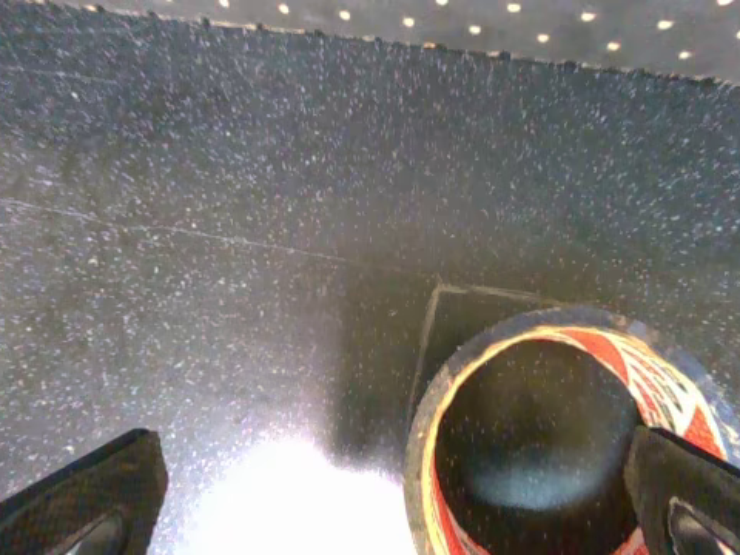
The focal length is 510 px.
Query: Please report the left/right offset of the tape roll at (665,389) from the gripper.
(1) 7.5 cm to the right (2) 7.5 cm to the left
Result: 1
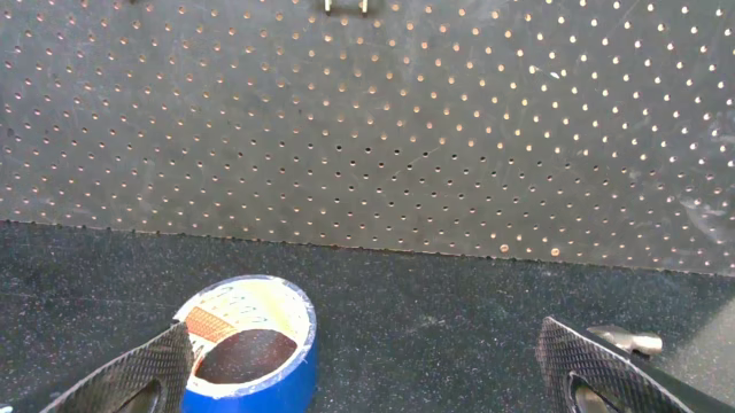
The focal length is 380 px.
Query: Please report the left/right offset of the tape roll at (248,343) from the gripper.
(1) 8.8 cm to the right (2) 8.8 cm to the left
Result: 2
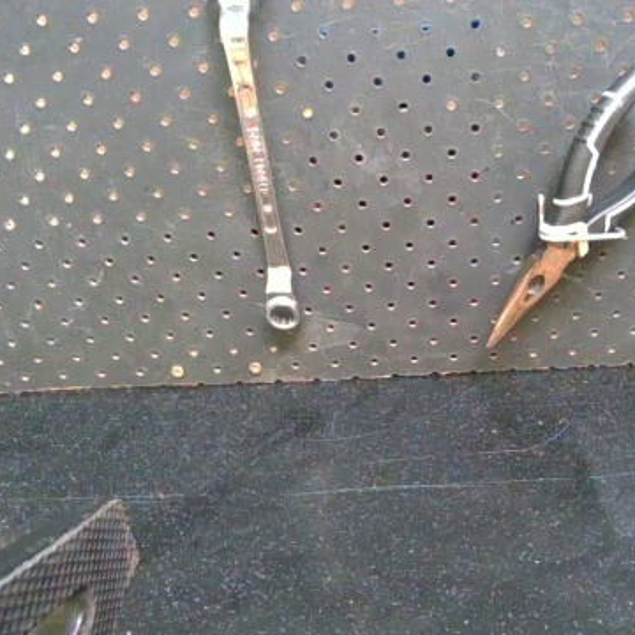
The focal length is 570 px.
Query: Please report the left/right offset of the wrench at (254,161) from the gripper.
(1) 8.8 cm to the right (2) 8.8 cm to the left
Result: 2
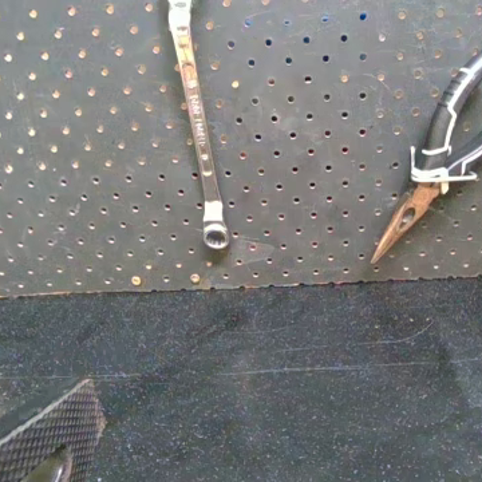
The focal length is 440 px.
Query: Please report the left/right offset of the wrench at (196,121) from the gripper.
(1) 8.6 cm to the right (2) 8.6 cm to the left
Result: 2
